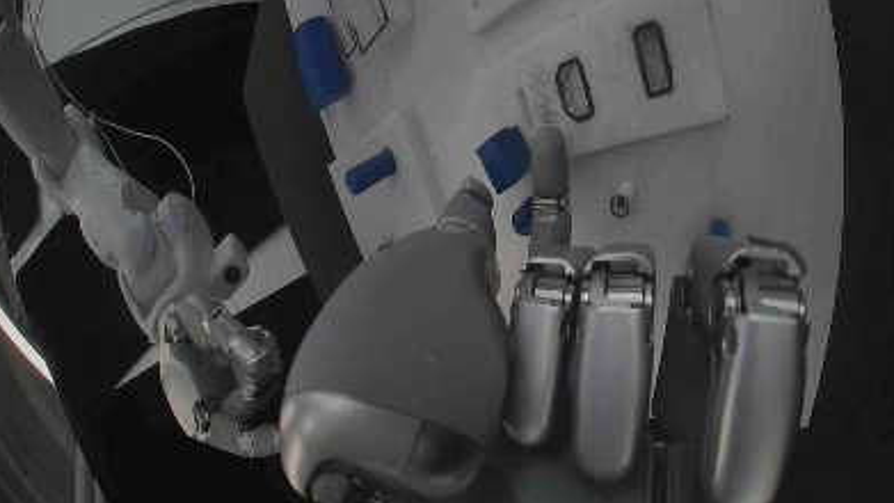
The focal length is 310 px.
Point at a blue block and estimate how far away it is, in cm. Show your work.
Pixel: (318, 60)
Opposite edges: (308, 21), (331, 103)
Size in pixels = √((331 − 308)² + (103 − 21)²) = 85 px
Actual size ≈ 6.1 cm
Distance = focal length × actual size ÷ size in pixels = 310 × 6.1 ÷ 85 = 22.2 cm
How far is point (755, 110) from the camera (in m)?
0.10
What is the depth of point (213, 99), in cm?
104.7
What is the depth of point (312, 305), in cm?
123.3
